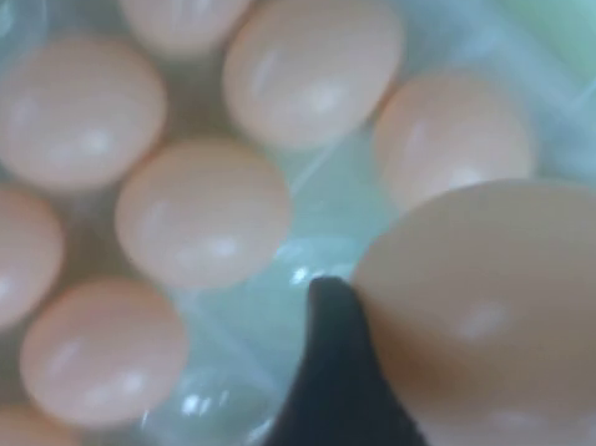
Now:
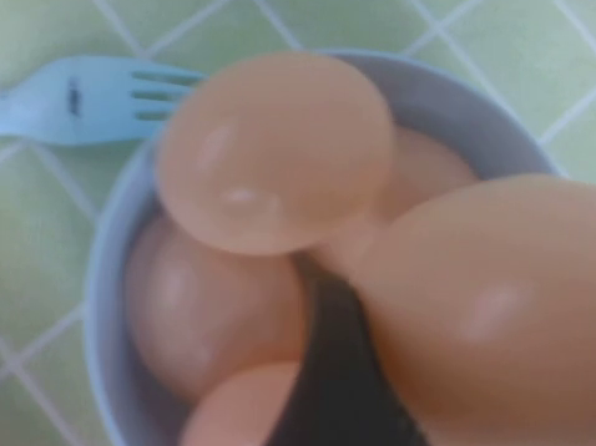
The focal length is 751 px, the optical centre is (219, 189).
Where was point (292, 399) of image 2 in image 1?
on the gripper
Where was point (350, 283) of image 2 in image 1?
on the gripper
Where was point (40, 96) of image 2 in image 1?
out of view
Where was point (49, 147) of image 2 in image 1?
out of view
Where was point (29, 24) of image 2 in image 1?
out of view
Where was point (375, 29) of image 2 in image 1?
out of view
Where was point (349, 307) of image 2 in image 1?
on the gripper
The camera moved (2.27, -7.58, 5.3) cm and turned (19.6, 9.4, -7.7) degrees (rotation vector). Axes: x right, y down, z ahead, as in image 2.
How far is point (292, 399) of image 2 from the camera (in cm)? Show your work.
Match in image 1: it moves with the camera, so can't triangulate
Depth ≈ 8.0 cm
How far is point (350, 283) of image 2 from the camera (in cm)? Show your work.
Match in image 1: it moves with the camera, so can't triangulate
Depth ≈ 11.5 cm
